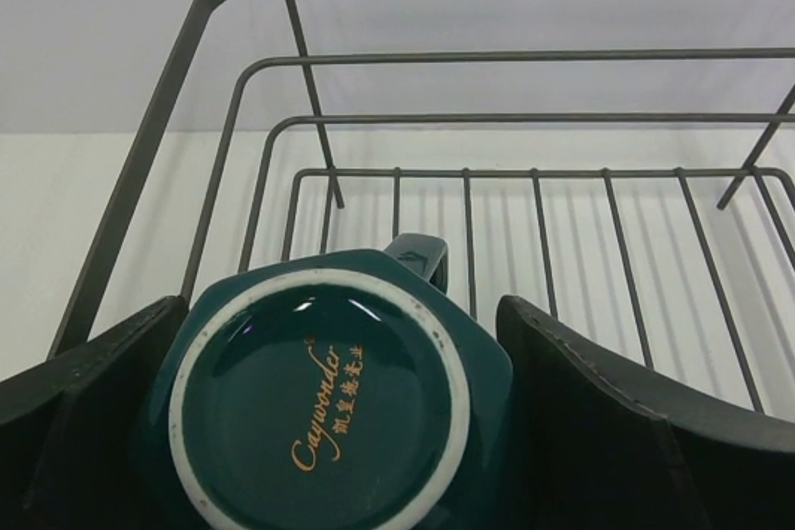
1. how far forward must the claw go to be level with the dish rack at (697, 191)
Options: 10.7 cm | 5.0 cm
10.7 cm
2. is the dish rack on the gripper's right side
Options: No | Yes
Yes
3. How far are the pincers' tips from the teal mug?
Options: 2.3 cm | 3.8 cm | 6.3 cm | 10.6 cm
6.3 cm
